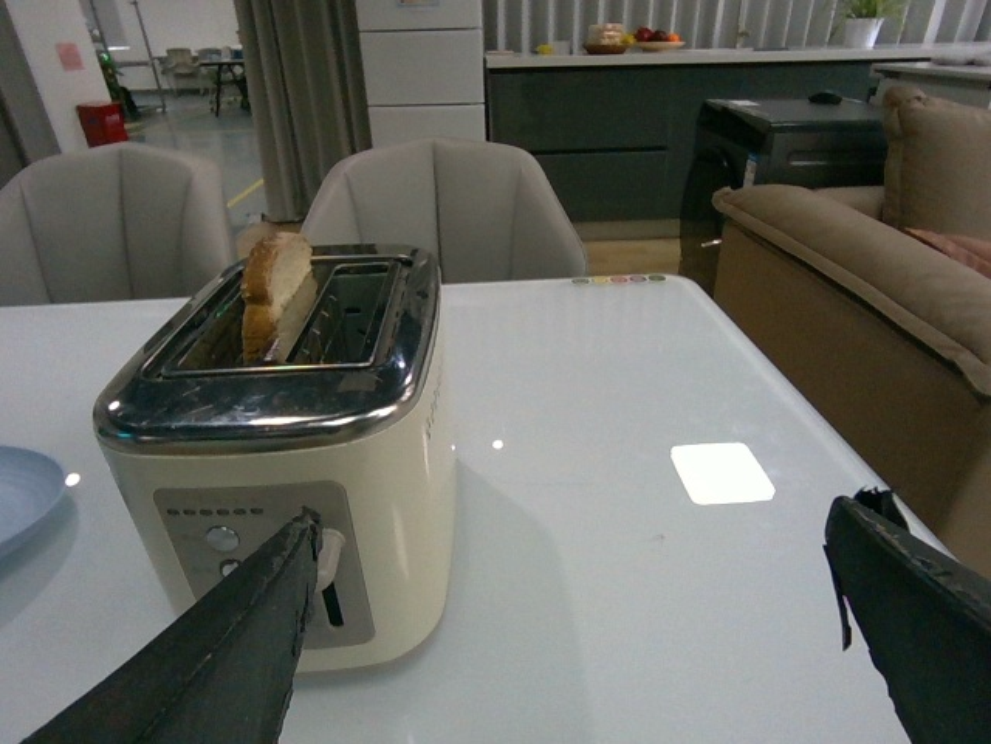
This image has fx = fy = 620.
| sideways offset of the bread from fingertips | Left: 13 cm. |
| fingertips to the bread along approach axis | 25 cm. |
